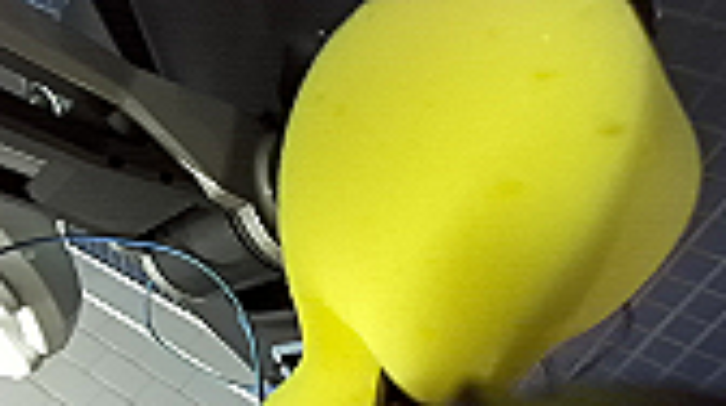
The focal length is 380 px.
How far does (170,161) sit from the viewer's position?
24.6 cm

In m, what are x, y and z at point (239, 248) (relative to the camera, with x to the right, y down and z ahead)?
(-0.086, 0.032, 0.287)

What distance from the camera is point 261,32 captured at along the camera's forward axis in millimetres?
330

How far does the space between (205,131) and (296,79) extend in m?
0.083

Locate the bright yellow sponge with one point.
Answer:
[477, 196]

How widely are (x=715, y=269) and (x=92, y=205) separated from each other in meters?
0.775

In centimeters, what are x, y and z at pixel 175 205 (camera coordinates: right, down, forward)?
(-12.6, -0.1, 26.6)

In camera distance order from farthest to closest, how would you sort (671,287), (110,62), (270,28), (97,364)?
(97,364), (671,287), (270,28), (110,62)

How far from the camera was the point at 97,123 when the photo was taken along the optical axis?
0.237 metres

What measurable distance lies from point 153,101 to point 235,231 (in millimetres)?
102

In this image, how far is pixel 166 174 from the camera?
246 mm

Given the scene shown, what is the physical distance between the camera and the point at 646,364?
65.7cm

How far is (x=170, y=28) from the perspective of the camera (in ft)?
1.267

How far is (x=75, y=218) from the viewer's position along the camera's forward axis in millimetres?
280

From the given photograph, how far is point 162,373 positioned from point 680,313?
3.783 ft

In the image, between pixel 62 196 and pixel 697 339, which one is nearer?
pixel 62 196

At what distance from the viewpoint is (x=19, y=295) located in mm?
507

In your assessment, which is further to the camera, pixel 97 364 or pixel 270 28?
pixel 97 364
